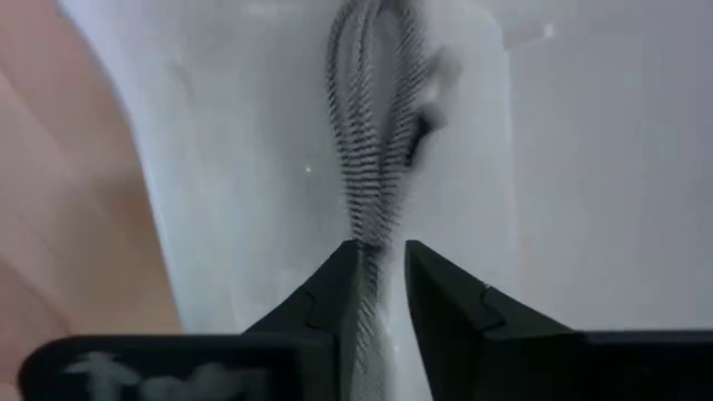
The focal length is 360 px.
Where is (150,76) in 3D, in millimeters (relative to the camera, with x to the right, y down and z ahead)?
(-65, -39, 115)

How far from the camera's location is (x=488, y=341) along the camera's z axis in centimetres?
5.8

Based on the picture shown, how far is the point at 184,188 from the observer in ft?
0.404

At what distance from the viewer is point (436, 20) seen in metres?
0.141

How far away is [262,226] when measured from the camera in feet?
0.439

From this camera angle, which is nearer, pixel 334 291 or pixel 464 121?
pixel 334 291

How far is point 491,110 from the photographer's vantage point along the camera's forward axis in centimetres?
15.7

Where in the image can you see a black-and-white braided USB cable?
(368,134)

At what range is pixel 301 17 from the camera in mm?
126

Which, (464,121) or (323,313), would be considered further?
(464,121)

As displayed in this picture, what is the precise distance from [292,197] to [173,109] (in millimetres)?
50

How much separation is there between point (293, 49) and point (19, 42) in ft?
0.258

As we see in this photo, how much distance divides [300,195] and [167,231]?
47mm

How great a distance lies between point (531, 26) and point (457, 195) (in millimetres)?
82

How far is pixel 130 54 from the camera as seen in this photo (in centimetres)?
11.2

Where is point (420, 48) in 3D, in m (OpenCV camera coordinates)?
(0.026, -0.058, 0.139)

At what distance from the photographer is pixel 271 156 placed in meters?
0.131

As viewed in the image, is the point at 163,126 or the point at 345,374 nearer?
the point at 345,374
